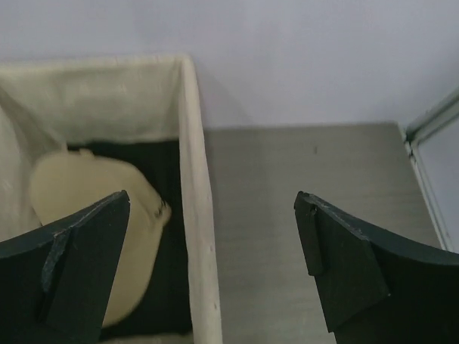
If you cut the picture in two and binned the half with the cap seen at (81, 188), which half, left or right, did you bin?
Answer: left
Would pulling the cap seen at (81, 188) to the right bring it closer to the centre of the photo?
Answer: yes
